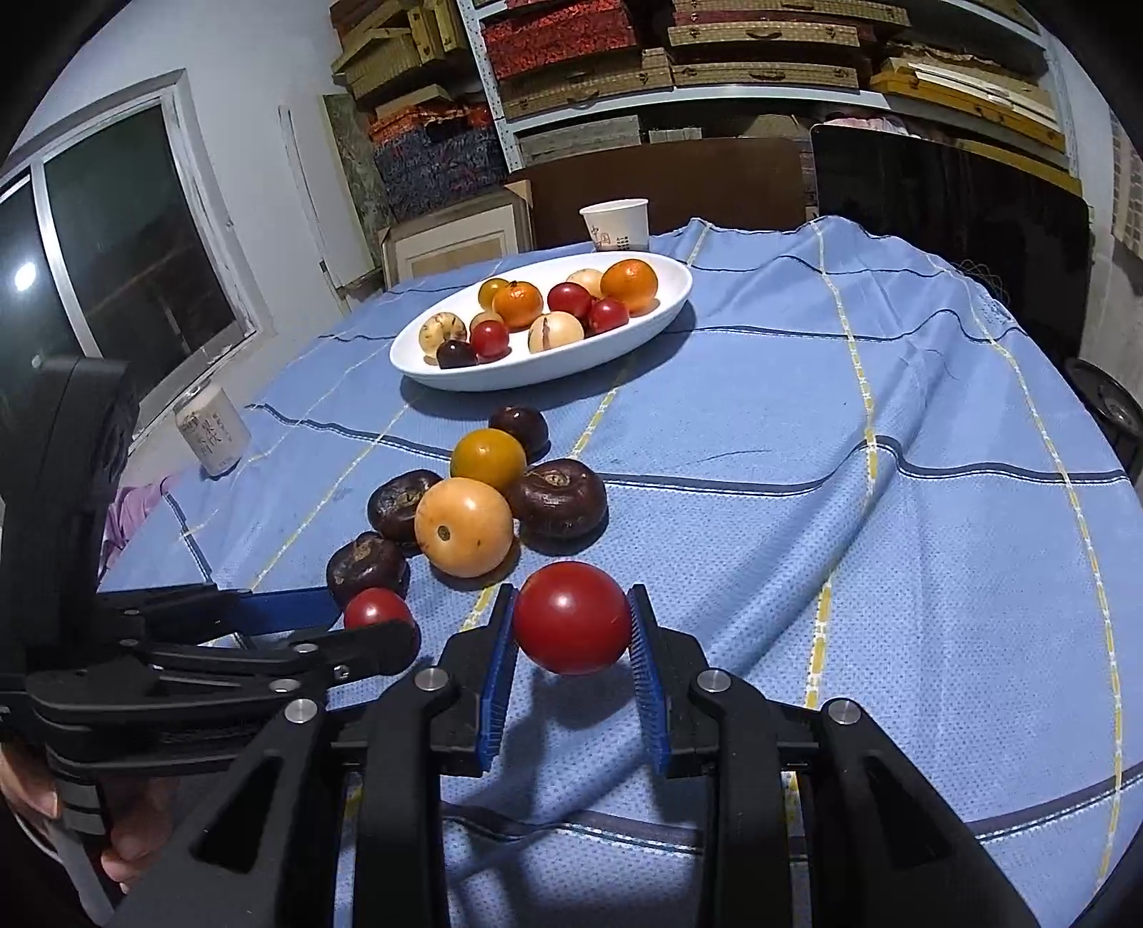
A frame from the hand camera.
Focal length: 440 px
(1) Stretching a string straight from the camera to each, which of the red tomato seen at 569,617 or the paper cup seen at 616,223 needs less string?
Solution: the red tomato
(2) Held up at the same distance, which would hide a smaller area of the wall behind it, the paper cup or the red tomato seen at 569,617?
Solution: the red tomato
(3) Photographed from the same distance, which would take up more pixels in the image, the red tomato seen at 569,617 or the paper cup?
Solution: the paper cup
